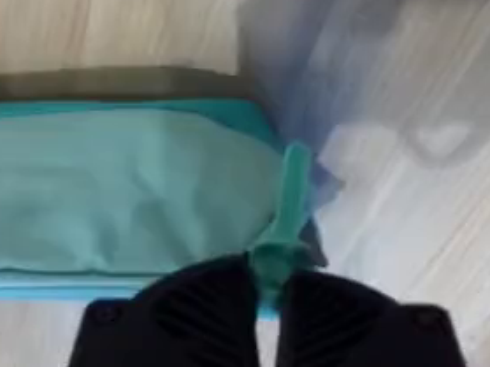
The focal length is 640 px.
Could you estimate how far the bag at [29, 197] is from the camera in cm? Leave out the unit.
23.8
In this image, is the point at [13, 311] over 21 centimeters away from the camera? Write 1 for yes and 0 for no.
1
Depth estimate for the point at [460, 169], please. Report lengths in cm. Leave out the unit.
26.9
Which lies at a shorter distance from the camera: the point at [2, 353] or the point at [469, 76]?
point at [469, 76]
